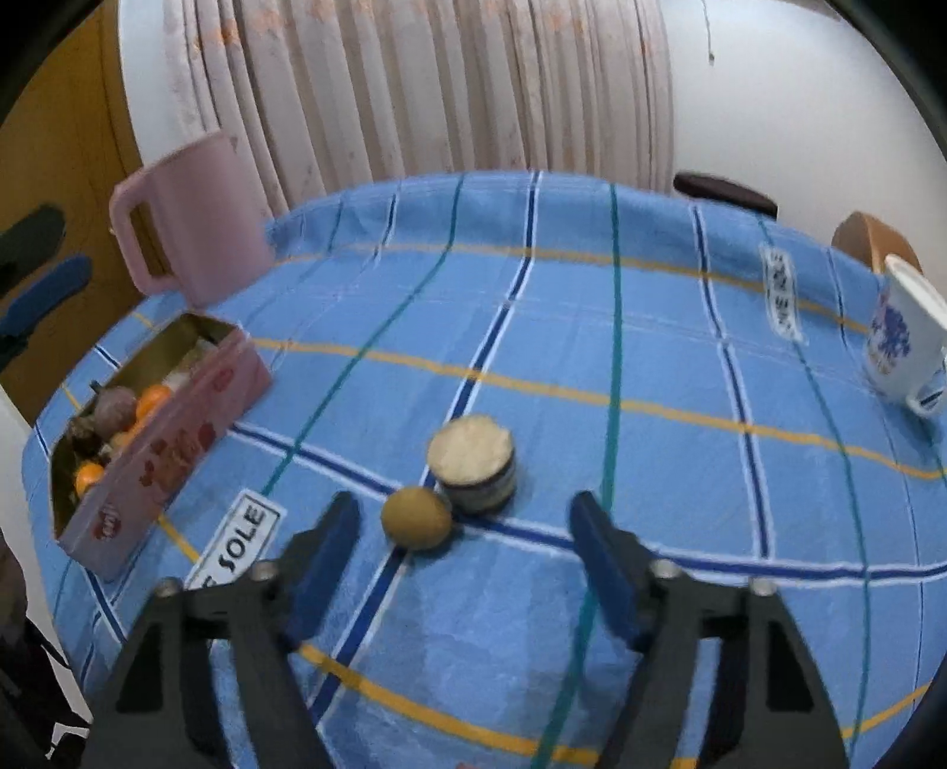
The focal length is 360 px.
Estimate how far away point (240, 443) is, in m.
0.190
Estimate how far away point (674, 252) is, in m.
0.246
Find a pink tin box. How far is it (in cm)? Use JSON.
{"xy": [177, 438], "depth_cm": 16.9}
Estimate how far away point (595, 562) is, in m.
0.085
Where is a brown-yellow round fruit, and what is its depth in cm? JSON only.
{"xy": [415, 519], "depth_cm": 12.4}
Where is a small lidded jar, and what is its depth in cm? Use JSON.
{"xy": [473, 462], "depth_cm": 13.1}
